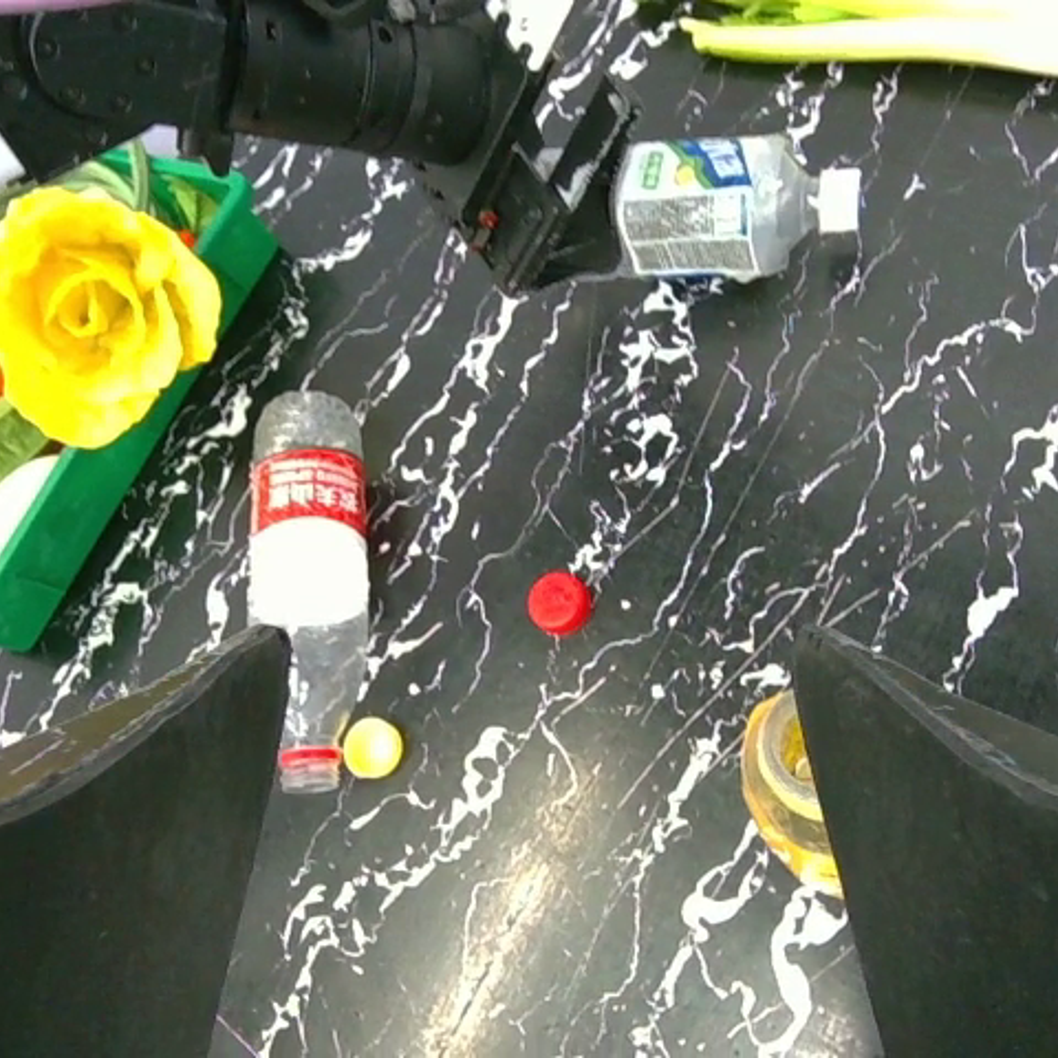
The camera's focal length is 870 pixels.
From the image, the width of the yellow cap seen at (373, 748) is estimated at 1.3 in.
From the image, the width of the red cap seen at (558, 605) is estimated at 1.3 in.
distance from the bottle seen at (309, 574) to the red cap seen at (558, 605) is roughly 5.4 in
